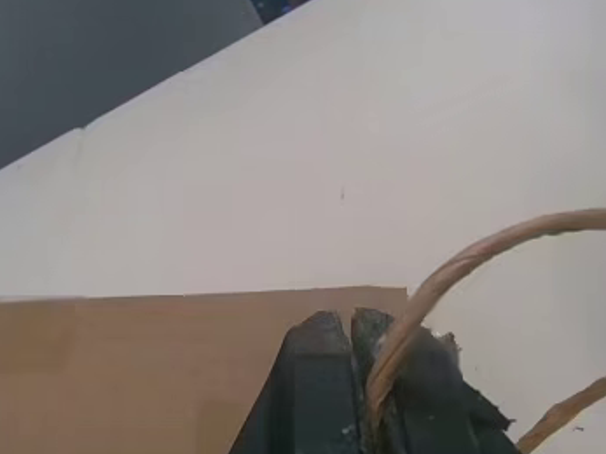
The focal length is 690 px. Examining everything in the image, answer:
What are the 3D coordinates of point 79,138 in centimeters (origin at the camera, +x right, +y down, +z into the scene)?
(-17.5, -6.8, 53.9)

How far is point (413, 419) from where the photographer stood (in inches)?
2.58

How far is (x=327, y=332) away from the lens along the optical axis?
0.266ft

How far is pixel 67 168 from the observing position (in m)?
0.511

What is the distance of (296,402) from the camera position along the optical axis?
6.8cm

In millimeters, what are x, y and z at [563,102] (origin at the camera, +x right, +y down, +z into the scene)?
(113, -54, 303)

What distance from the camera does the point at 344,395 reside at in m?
0.069

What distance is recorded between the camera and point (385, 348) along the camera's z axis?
7.6cm

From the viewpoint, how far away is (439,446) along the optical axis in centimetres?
6.3

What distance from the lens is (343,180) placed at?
0.334 m

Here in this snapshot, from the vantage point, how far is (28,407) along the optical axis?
133 mm
